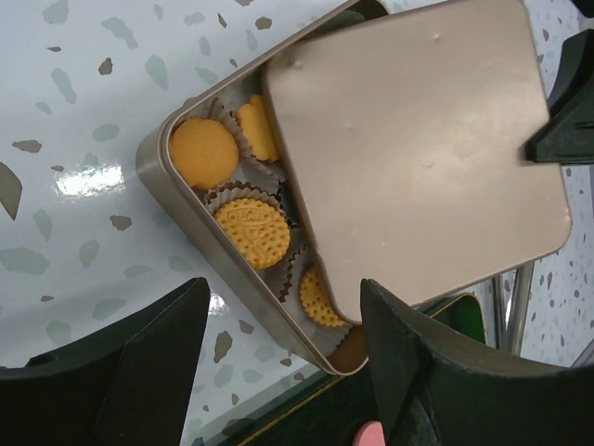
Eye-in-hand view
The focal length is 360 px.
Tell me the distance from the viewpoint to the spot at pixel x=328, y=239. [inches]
It's about 9.0 inches away.

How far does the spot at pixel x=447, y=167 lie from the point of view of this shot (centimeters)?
Roughly 24.2 centimeters.

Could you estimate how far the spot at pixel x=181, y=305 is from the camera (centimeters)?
Roughly 11.2 centimeters.

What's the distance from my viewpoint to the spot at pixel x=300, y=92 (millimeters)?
Maybe 220 millimeters.

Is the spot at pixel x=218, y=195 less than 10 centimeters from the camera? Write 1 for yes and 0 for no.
0

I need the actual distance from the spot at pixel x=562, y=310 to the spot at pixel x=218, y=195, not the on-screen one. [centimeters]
It's about 57.8 centimeters.

